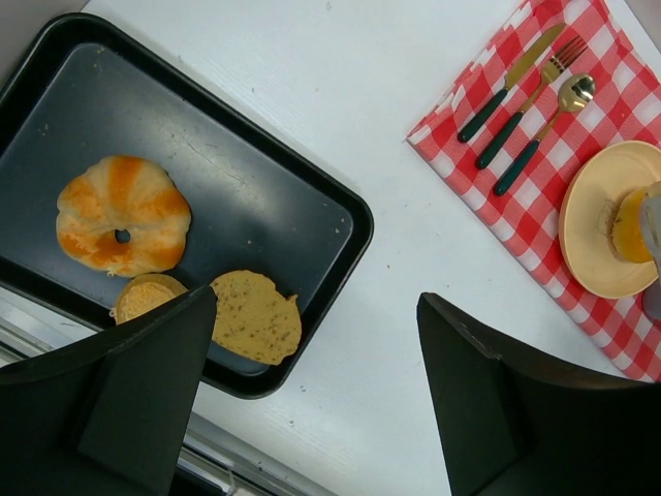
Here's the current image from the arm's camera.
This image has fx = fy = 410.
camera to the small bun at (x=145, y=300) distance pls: 0.360 m
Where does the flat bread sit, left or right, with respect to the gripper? left
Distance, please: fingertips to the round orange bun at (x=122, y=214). 0.257 m
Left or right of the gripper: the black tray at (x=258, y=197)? left
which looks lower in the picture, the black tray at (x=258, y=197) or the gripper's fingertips the gripper's fingertips
